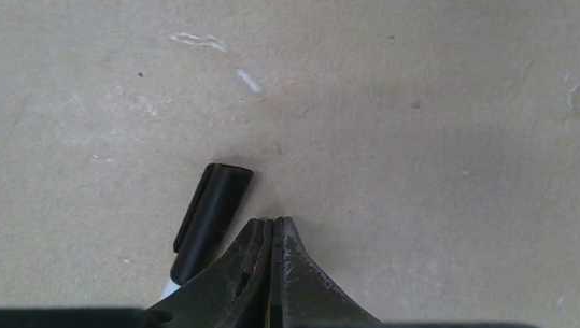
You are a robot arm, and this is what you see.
How far apart, point to point, are the point at column 492, row 48 and the point at column 454, row 28 (mm)? The distance separating the point at column 492, row 48 and the point at column 454, row 28 is roughly 14 mm.
Please estimate how far the point at column 444, row 322 lies from the point at column 561, row 114. I need it in mm. In the real scene, the point at column 444, row 322 and the point at column 561, row 114 are separated by 81 mm, point to point.
how far between the point at column 348, row 96 and the point at column 78, row 86
I need it in mm. The 3D distance between the point at column 348, row 96 and the point at column 78, row 86 comes to 84 mm.
Give me the depth of the point at column 561, row 114. I need it in mm. In camera coordinates, the point at column 561, row 114 has a depth of 151 mm.
Looking at this photo, what's the depth of the point at column 444, row 322 (mm)? From the look of it, the point at column 444, row 322 is 163 mm from the camera.
